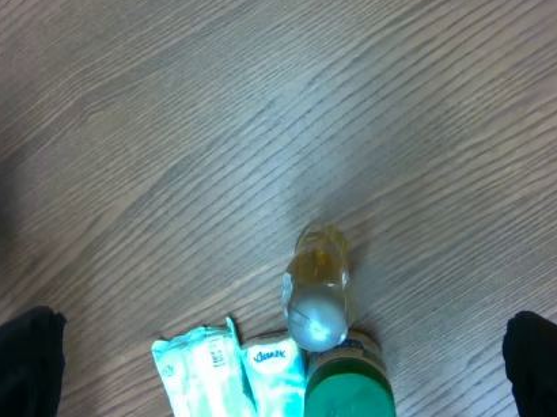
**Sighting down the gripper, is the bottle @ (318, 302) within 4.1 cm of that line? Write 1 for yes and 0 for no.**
0

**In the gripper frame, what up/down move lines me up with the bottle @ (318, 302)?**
down by 8.6 cm

